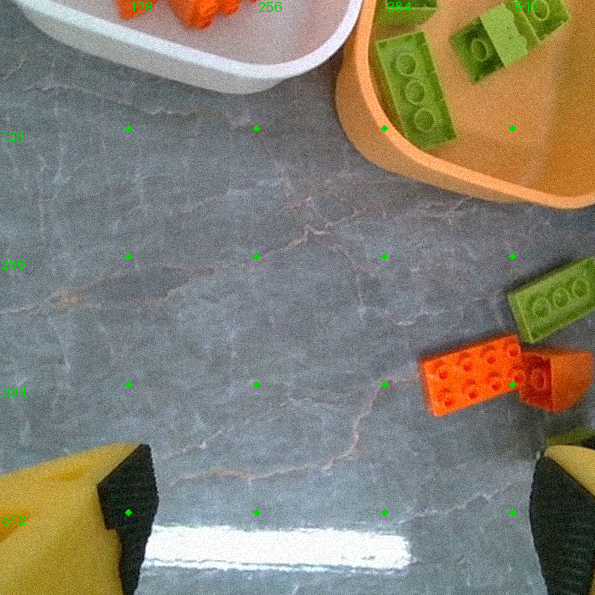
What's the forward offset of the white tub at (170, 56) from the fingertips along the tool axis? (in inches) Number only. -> 6.5
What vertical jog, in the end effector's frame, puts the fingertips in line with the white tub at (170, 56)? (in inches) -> up by 1.8
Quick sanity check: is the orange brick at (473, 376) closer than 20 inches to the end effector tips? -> yep
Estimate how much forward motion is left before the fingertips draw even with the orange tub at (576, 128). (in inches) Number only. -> 10.7
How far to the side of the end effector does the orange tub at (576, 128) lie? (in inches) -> right by 5.4
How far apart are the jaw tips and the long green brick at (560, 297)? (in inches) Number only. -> 11.5
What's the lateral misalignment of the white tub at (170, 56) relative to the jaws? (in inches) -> left by 2.7
